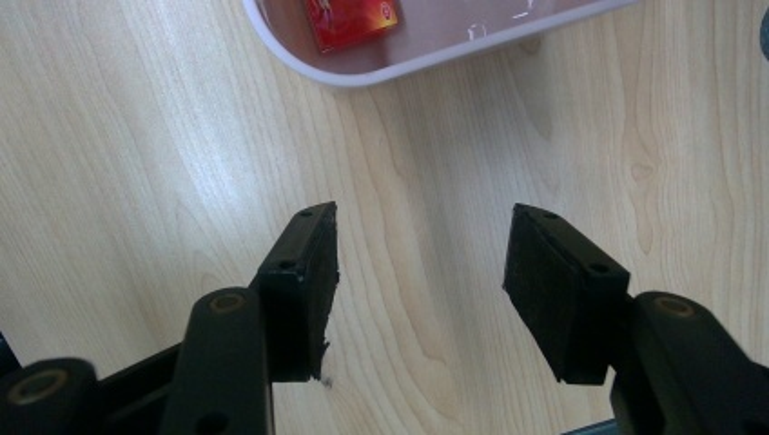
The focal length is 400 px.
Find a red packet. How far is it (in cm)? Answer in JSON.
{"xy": [345, 20], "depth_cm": 18.9}
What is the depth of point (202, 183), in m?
0.227
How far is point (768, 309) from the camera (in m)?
0.294
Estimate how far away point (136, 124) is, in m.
0.215
